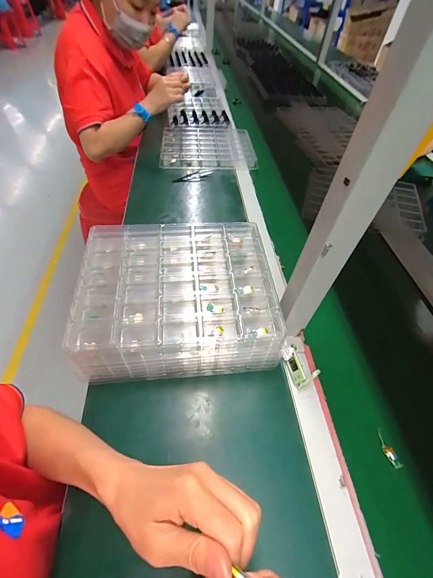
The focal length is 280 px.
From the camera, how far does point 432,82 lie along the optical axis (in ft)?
0.65

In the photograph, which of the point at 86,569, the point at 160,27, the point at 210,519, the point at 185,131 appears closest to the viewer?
the point at 210,519

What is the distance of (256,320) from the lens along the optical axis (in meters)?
0.41

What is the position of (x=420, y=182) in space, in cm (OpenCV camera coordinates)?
(64.6, -33.5, 87.3)

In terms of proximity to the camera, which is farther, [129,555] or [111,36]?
[111,36]

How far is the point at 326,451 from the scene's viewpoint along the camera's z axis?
1.230 feet

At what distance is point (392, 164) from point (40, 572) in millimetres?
468

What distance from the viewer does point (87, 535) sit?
31.0cm

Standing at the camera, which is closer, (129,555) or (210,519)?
(210,519)

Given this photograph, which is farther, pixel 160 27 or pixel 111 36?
pixel 160 27

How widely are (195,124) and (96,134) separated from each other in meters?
0.36

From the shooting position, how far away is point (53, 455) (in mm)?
278

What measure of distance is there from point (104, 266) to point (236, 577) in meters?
0.41

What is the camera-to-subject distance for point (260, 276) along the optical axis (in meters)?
0.45

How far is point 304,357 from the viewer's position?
45.9cm

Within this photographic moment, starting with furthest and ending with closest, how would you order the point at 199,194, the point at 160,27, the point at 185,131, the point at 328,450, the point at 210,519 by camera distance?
the point at 160,27
the point at 185,131
the point at 199,194
the point at 328,450
the point at 210,519

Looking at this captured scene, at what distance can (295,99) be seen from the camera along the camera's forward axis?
1.23 metres

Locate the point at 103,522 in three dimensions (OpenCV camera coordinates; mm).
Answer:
(-129, 267, 316)

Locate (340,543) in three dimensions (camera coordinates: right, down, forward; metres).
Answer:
(0.141, 0.290, 0.316)

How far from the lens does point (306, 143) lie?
1.00 m

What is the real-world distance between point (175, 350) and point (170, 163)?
2.085ft

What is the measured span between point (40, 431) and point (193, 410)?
184 mm

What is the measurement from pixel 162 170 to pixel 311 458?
2.557 ft
